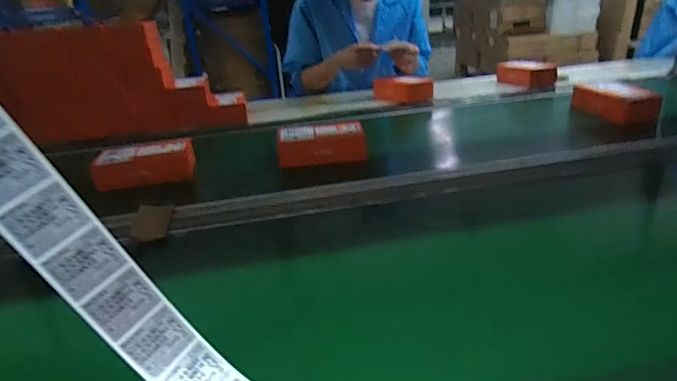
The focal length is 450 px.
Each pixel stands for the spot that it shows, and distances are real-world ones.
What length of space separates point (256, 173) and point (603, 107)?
3.276ft

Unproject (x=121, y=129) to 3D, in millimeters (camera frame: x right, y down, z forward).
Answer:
(-623, -174, 1307)

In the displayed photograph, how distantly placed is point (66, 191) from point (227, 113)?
3.506 feet

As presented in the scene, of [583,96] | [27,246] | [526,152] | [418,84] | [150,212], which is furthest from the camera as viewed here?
[526,152]

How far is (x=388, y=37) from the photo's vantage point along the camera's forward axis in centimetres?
154.1

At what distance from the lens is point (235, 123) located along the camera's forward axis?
4.381 ft

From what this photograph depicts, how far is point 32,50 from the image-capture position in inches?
46.07

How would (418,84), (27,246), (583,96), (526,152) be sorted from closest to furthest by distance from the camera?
1. (27,246)
2. (583,96)
3. (418,84)
4. (526,152)

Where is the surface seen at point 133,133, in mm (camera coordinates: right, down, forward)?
(-594, -166, 1315)

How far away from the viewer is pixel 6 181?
0.27 metres

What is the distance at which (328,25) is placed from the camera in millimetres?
1514

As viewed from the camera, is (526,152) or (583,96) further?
(526,152)

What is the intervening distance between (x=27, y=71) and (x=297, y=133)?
30.51 inches

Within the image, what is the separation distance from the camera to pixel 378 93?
1386 mm

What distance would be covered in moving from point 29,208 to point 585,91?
1216 mm

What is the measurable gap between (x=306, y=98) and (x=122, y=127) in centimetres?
57.7

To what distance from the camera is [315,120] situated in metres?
1.36

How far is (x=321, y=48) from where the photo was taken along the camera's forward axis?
60.71 inches

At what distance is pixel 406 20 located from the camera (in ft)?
5.08

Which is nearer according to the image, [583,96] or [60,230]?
[60,230]

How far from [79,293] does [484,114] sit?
56.39 inches

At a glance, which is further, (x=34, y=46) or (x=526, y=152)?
(x=526, y=152)

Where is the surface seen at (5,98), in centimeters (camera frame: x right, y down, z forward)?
(-86.7, -24.1, 118.5)
